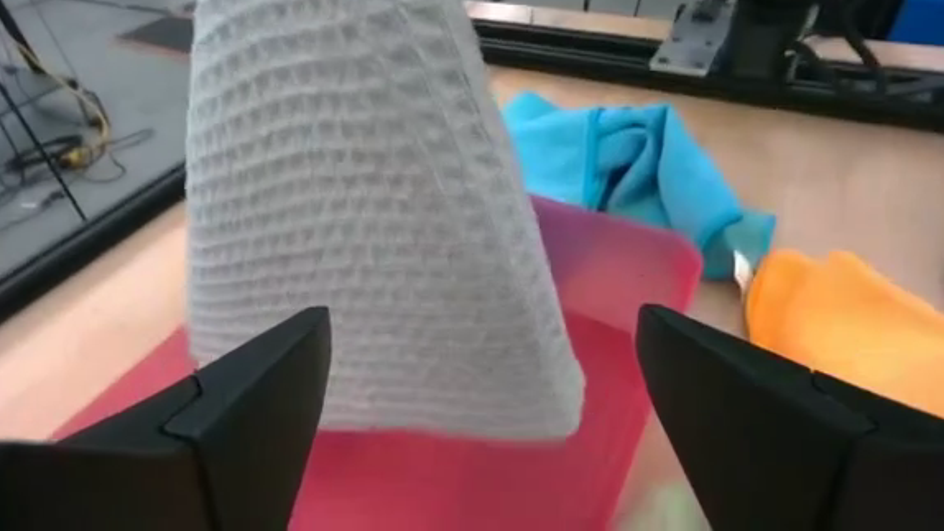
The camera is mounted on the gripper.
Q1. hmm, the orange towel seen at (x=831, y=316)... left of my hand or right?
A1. Right, that's it.

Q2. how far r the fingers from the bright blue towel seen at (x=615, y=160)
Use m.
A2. About 0.278 m.

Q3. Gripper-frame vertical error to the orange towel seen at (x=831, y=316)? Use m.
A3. The gripper should go 0.065 m down.

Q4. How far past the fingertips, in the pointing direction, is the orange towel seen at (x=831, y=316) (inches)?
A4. Looks like 5.1 in.

